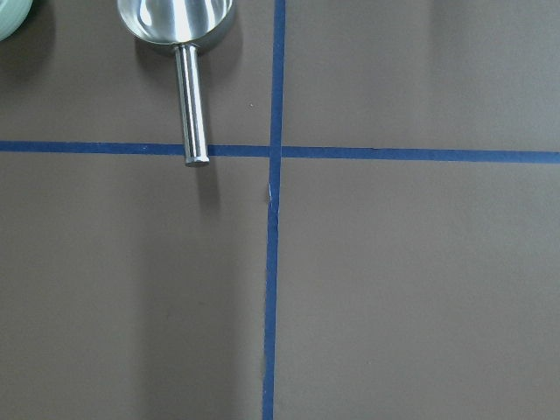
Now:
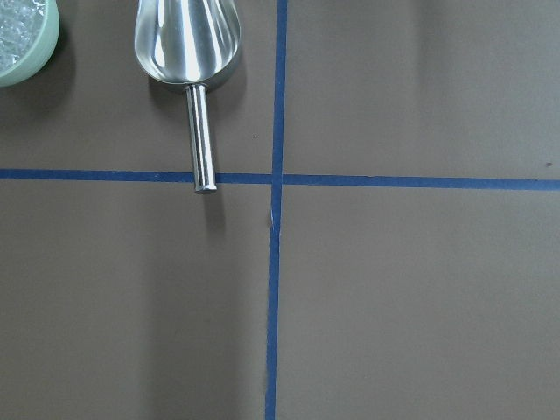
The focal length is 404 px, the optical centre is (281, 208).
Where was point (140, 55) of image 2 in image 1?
[124, 12]
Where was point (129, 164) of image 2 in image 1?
[115, 136]
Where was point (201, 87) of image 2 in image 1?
[192, 47]
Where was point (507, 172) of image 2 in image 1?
[526, 144]
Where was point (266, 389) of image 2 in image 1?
[264, 375]
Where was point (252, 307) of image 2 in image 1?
[249, 289]
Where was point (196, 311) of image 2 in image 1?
[189, 294]
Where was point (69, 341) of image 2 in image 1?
[55, 325]
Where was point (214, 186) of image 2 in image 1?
[207, 158]
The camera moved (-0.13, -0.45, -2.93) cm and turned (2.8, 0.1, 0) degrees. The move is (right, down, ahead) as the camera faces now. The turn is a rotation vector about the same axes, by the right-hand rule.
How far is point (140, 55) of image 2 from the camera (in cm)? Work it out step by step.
Match in image 1: (124, 12)
Lens distortion: small
Without the rotation = (124, 12) rotated by (-2.8, -0.1, 0) degrees = (127, 36)
Parallax in y = 36 − 55 = -19 px
Pixels from centre = 36 − 208 = -172 px
Depth = (focal length × move down − pixels from centre × move ahead) / parallax = (404 × (-0.45) − (-172) × (-2.93)) / (-19) = (-181.8 − 503.96) / (-19) = -685.76 / (-19) = 36.1 cm
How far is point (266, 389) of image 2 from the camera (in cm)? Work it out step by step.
Match in image 1: (264, 375)
Lens distortion: small
Without the rotation = (264, 375) rotated by (-2.8, -0.1, 0) degrees = (263, 399)
Parallax in y = 399 − 389 = 10 px
Pixels from centre = 399 − 208 = 191 px
Depth = (focal length × move down − pixels from centre × move ahead) / parallax = (404 × (-0.45) − 191 × (-2.93)) / 10 = (-181.8 − (-559.63)) / 10 = 377.83 / 10 = 37.8 cm
